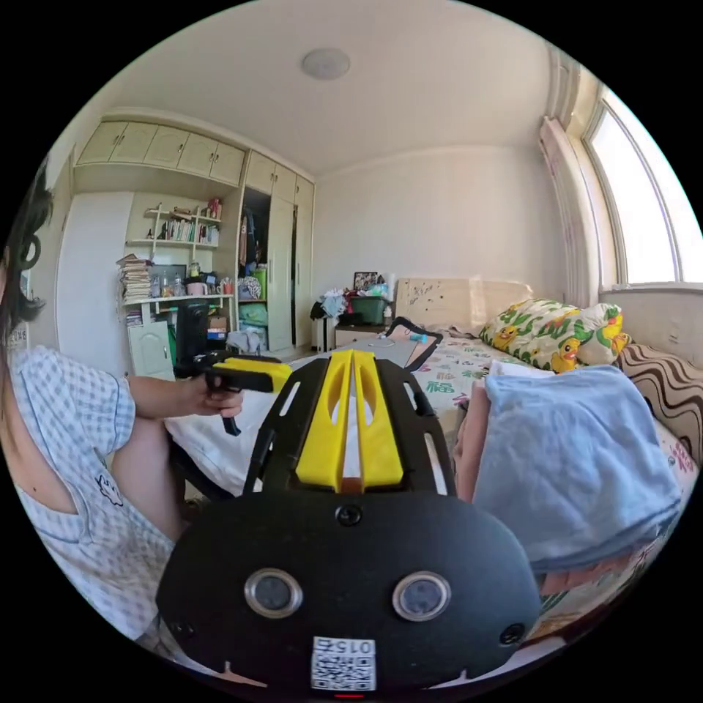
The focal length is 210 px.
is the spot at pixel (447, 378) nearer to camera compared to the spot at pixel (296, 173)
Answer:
Yes.
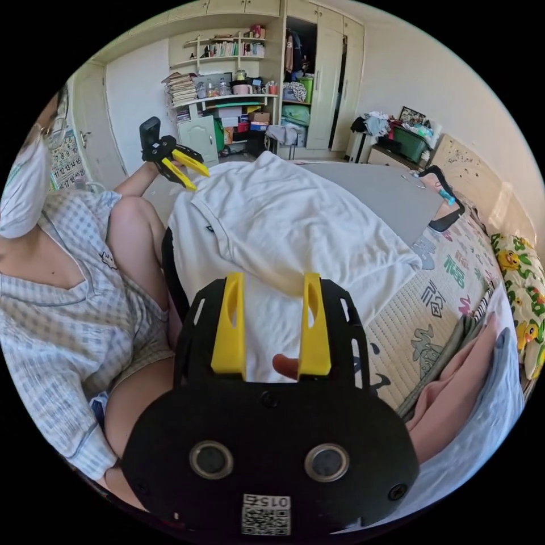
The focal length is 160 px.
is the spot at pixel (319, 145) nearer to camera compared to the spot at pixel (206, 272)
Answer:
No.
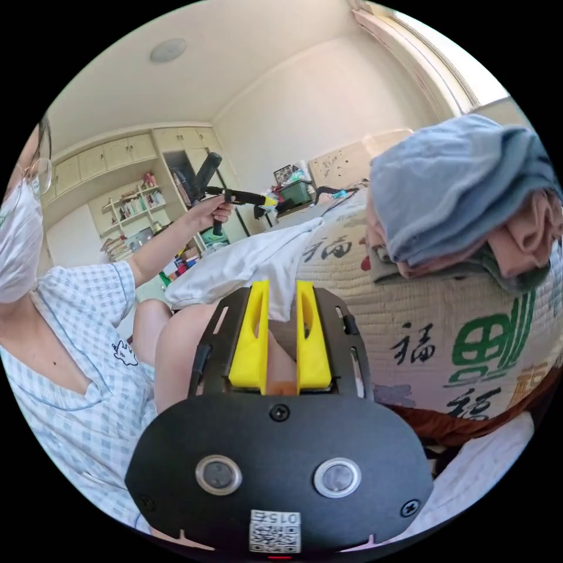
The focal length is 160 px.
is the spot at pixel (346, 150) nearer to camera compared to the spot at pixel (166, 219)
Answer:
Yes.
